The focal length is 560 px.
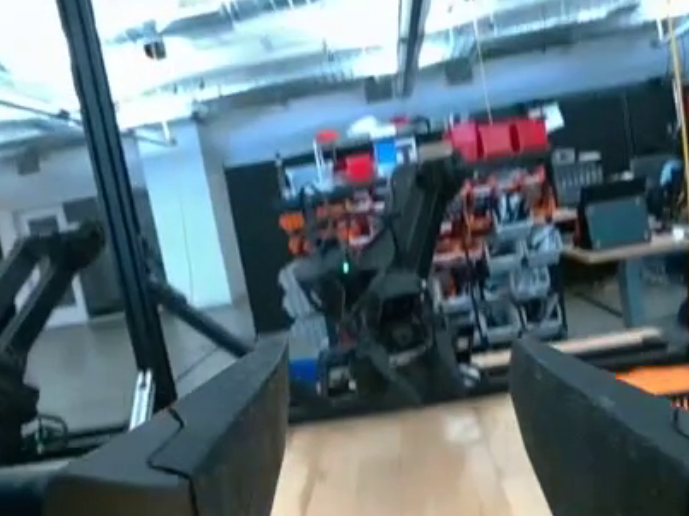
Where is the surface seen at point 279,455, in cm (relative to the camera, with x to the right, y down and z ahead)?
(-1.1, 3.4, 9.5)

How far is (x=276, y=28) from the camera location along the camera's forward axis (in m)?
3.97

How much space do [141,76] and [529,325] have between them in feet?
11.29

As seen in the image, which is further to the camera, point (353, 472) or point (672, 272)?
point (672, 272)

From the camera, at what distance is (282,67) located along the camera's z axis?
434.7 cm

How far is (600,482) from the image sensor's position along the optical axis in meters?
0.07

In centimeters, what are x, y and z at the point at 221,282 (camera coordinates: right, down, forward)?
(-100.9, 20.3, 452.5)

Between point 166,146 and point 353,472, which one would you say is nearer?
point 353,472

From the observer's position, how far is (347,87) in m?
4.35

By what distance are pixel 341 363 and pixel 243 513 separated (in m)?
0.51

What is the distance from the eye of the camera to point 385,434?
2.208 feet

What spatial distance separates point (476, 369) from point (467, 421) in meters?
0.10

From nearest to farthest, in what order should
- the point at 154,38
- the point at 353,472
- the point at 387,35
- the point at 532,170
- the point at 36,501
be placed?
the point at 36,501 → the point at 353,472 → the point at 532,170 → the point at 154,38 → the point at 387,35

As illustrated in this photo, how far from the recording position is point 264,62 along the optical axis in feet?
14.27

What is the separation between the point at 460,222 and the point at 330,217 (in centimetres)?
60.6

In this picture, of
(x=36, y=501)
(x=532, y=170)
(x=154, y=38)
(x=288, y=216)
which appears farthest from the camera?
(x=154, y=38)

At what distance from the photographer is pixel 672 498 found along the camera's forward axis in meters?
0.06

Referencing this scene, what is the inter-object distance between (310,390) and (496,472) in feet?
0.97

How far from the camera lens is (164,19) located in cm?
366.6

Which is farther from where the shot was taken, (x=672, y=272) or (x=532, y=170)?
(x=672, y=272)

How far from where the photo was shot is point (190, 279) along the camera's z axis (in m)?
4.53

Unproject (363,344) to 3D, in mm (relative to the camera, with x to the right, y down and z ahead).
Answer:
(19, 90, 577)

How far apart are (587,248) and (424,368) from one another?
5.952 feet
